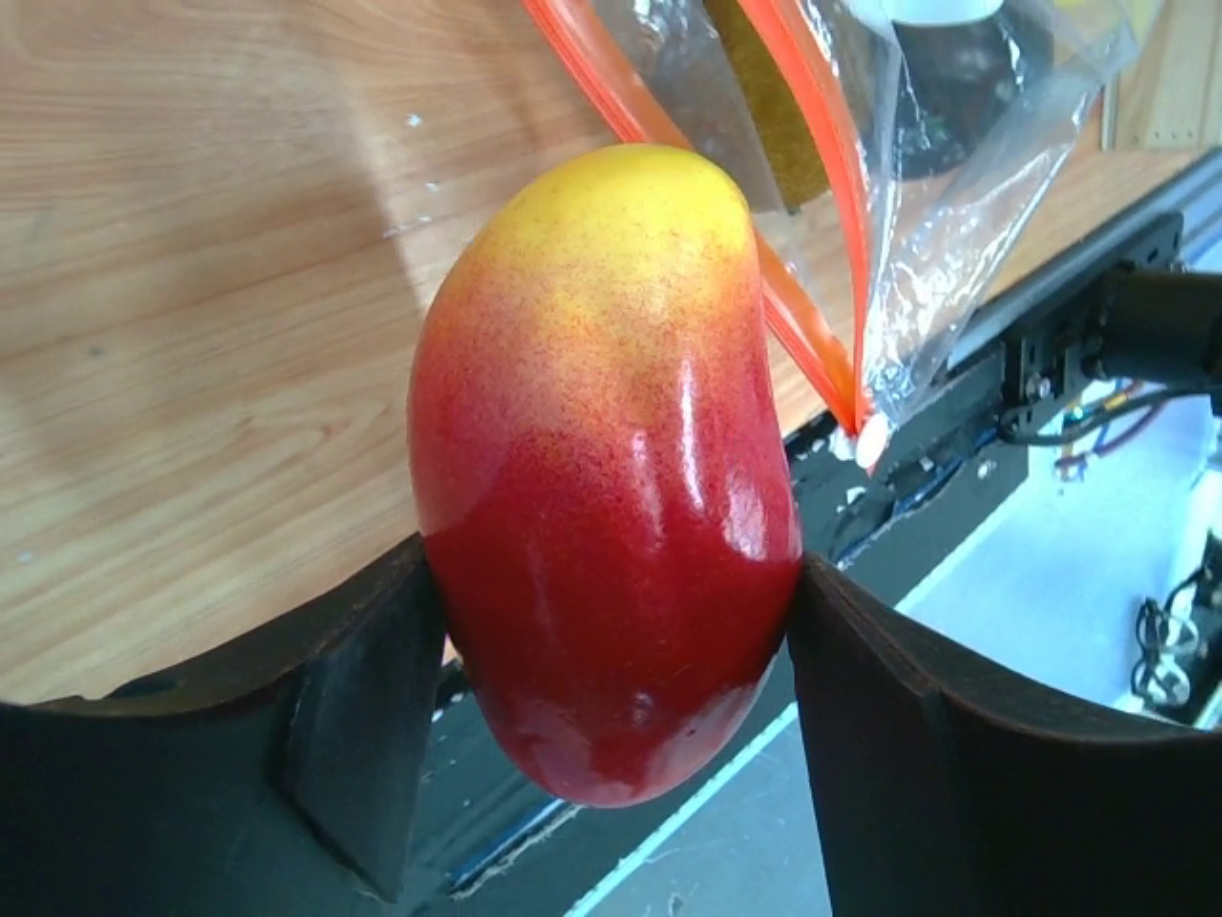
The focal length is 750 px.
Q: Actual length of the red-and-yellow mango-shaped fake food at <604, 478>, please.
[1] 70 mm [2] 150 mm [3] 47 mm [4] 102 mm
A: [4]
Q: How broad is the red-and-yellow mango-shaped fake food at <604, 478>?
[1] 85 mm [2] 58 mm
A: [2]
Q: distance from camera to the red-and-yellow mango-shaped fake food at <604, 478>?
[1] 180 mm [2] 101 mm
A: [2]
